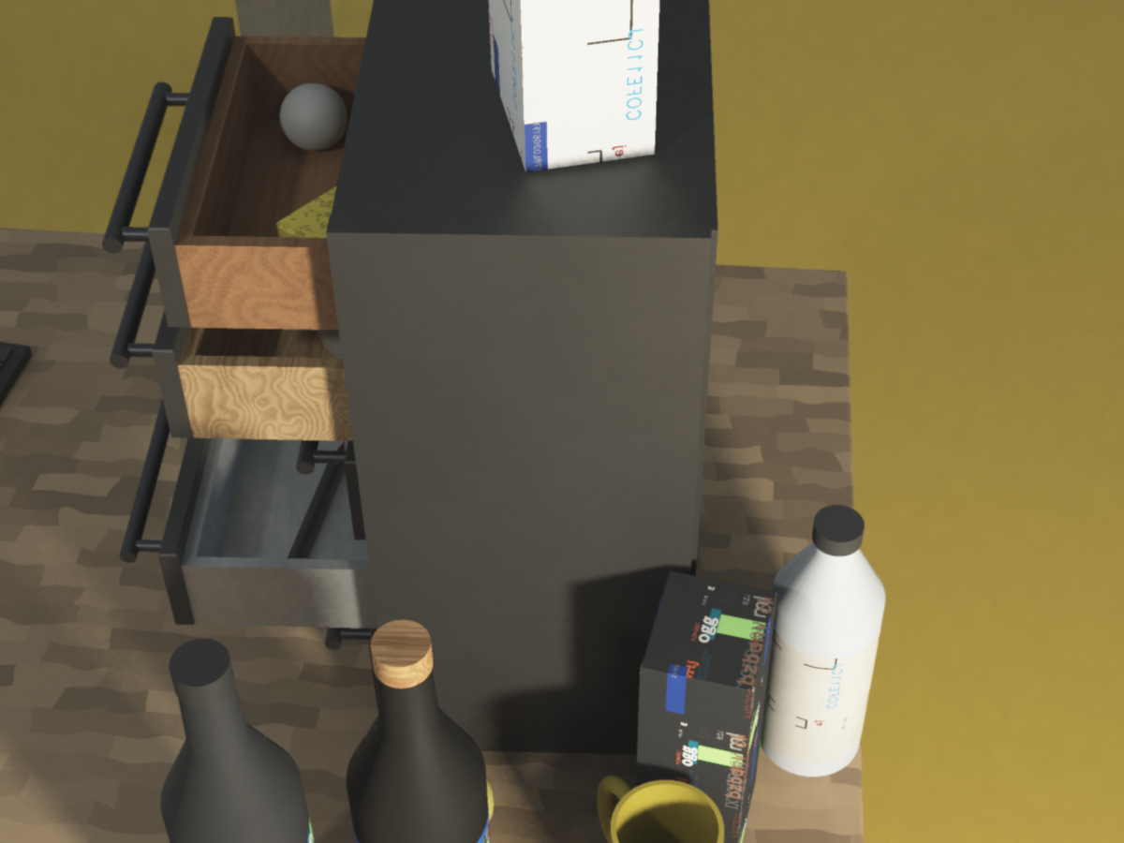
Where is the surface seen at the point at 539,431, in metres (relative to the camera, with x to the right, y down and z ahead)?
(-0.013, 0.005, 1.008)

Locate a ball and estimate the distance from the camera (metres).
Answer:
[313, 116], 1.071 metres

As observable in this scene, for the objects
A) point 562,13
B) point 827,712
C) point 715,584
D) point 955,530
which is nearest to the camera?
point 562,13

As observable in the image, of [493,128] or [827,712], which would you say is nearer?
[493,128]

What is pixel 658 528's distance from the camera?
1062 mm

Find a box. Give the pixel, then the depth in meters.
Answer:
[706, 691], 1.027 meters

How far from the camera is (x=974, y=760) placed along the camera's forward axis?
210.5 centimetres

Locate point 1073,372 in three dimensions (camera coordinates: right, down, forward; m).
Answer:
(0.716, -0.069, 2.559)

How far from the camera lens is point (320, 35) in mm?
2893

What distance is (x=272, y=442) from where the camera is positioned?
128.9 centimetres

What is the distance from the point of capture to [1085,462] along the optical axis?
243.6cm

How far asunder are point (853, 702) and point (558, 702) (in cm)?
18.9

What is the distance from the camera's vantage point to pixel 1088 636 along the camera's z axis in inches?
87.79

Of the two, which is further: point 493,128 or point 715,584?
point 715,584

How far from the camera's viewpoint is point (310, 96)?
107.3 centimetres

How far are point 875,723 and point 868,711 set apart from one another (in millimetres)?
18

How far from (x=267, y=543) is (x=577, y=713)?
235 millimetres

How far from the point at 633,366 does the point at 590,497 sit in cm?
10.6

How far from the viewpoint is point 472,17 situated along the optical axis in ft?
3.45
